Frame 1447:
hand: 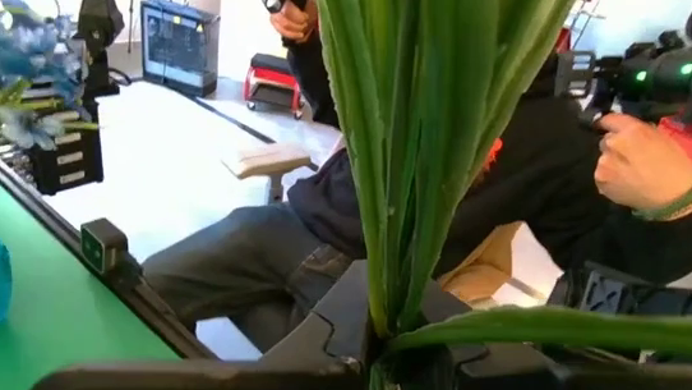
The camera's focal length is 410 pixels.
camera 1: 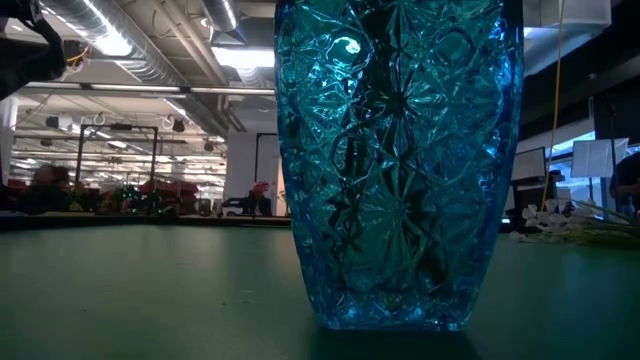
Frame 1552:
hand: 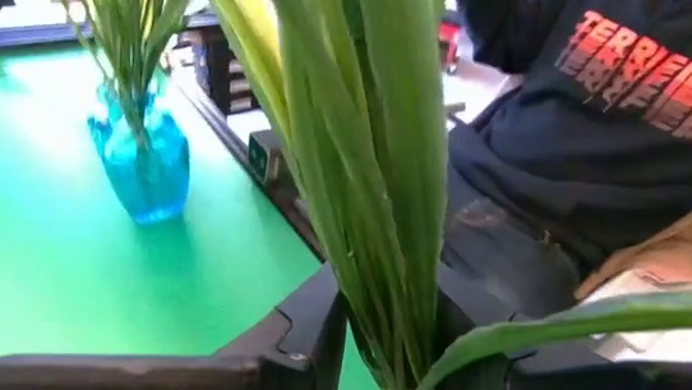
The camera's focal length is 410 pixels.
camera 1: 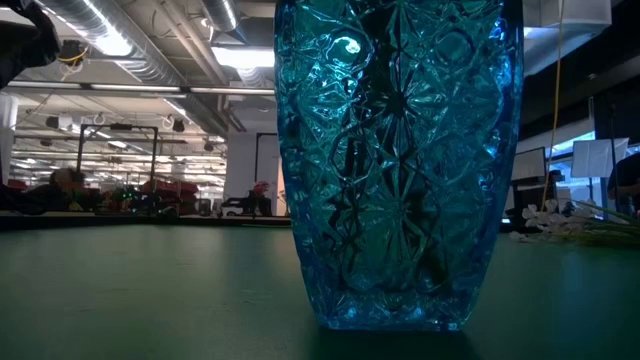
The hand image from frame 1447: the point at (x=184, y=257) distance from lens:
87.7 cm
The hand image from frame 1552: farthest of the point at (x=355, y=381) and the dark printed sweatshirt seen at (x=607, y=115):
The dark printed sweatshirt seen at (x=607, y=115)
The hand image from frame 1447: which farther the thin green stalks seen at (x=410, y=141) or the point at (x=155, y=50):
The point at (x=155, y=50)
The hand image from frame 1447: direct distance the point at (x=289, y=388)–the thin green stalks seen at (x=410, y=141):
4.7 cm
